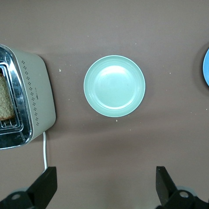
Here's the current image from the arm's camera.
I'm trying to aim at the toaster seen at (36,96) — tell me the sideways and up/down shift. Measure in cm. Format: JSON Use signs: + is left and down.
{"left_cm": 20.7, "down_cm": -6.5}
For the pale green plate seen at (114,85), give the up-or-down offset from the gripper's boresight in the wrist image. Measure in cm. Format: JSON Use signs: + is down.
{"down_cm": -9.6}
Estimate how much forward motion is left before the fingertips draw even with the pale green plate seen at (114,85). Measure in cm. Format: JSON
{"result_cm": 40.7}
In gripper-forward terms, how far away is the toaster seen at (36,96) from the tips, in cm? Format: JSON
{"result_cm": 28.9}
